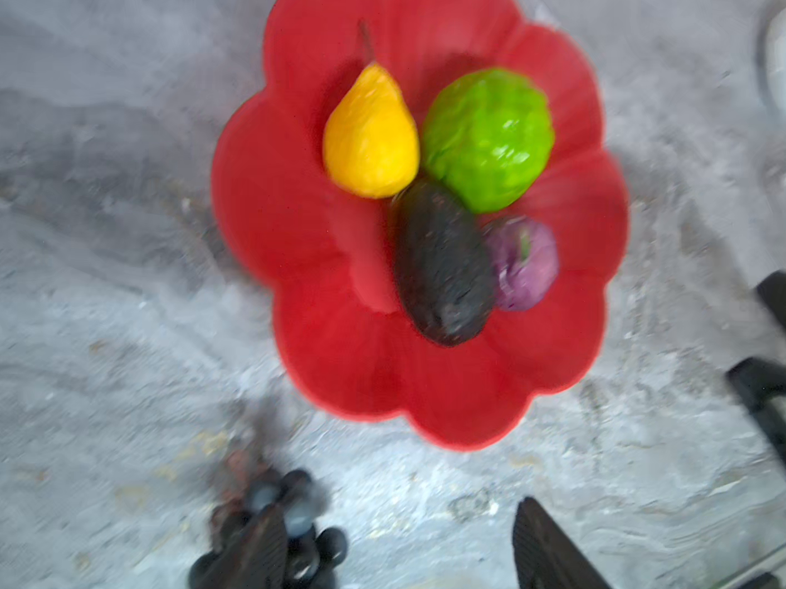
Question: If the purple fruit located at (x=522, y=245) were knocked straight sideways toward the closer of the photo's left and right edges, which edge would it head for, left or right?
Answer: right

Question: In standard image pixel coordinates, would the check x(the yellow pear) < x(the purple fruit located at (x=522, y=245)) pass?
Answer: yes

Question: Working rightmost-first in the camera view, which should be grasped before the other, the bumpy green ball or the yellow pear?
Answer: the bumpy green ball

